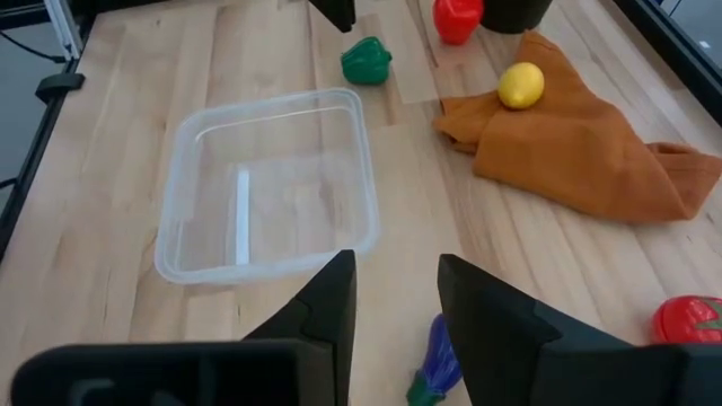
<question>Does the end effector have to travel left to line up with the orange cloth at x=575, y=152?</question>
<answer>no</answer>
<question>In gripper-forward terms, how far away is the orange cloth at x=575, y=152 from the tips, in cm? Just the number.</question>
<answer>21.5</answer>
